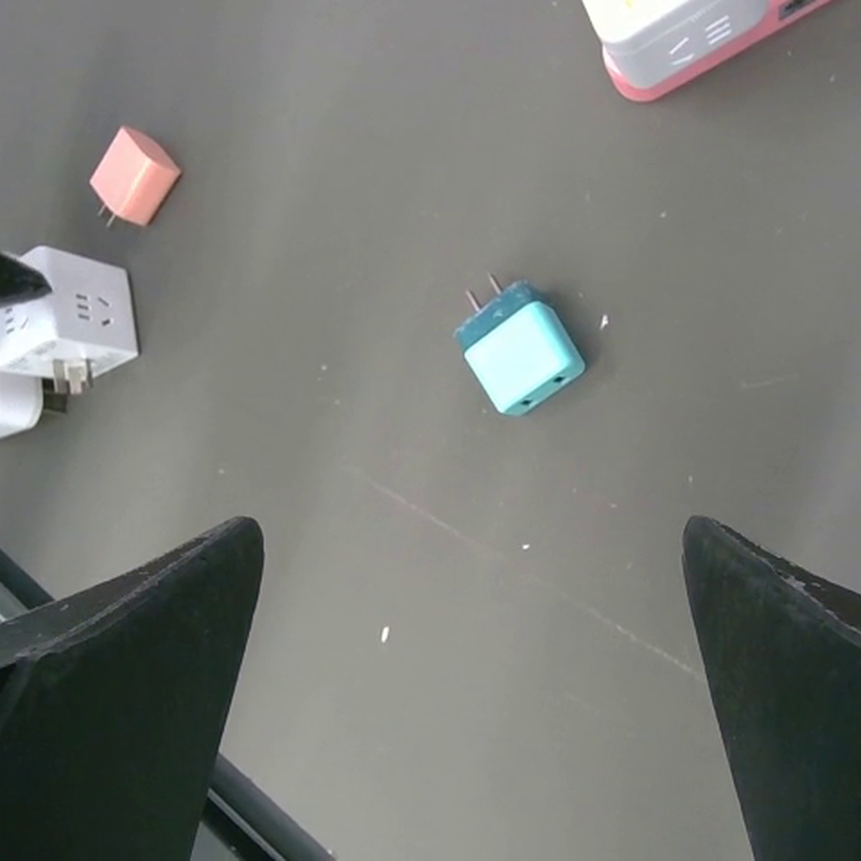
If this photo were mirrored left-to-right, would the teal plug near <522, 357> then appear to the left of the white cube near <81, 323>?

yes

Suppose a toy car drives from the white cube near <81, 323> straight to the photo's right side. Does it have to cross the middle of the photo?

yes

